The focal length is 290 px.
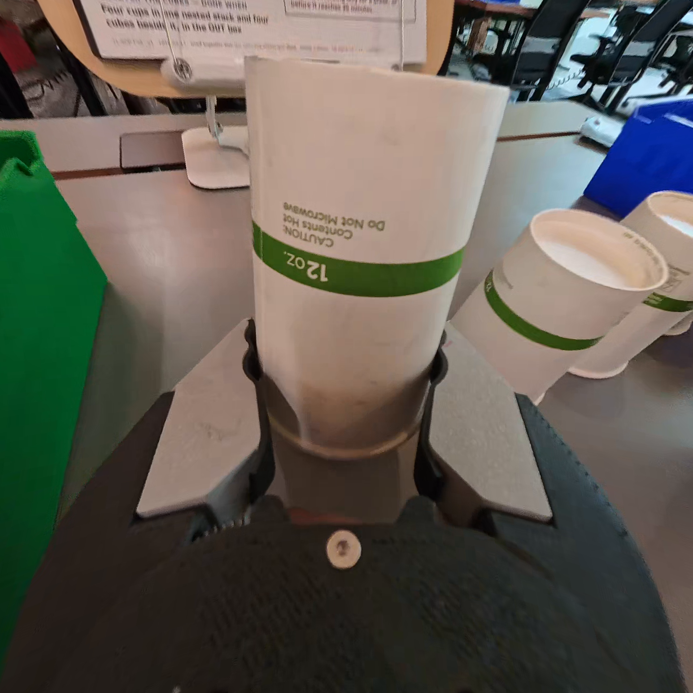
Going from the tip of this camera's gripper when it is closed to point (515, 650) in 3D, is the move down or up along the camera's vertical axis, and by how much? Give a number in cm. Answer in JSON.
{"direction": "down", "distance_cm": 5.6}

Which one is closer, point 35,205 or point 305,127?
point 305,127

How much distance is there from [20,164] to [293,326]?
0.193m

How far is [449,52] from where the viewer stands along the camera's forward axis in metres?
2.271

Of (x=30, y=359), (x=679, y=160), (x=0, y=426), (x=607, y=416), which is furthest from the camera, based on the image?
(x=679, y=160)

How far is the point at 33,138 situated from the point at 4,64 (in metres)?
2.230

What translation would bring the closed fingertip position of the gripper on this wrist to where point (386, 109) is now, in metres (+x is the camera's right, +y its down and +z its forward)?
(0.007, -0.028, -0.100)

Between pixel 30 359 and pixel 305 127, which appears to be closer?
pixel 305 127

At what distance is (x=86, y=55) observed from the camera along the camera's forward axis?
21.1 cm

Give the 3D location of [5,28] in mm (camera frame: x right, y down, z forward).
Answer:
(-2663, -2480, 2269)

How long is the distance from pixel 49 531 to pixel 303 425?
14.8 cm

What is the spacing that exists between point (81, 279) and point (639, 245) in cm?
33.9

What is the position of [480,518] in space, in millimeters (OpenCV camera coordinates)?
(28, 36, 62)

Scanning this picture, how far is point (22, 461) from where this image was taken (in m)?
0.130

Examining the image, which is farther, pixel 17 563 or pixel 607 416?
pixel 607 416

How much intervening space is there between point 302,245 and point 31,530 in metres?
0.179

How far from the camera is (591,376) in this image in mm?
229

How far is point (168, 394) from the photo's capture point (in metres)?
0.087

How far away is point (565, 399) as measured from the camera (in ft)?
0.715

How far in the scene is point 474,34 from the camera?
13.740ft

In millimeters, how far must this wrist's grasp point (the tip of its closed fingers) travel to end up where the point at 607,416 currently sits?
211

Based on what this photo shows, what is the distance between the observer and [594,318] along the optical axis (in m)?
0.138

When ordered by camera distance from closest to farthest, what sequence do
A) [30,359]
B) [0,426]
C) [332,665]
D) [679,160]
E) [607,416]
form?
[332,665] → [0,426] → [30,359] → [607,416] → [679,160]

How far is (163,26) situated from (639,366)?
18.06 inches

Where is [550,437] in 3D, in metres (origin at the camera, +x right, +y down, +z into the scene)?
(0.052, 0.023, 0.075)

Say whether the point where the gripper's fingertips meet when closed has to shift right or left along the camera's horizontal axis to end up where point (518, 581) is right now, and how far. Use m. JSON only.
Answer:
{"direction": "right", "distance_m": 0.028}

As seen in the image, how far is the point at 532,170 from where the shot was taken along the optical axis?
44.9 cm
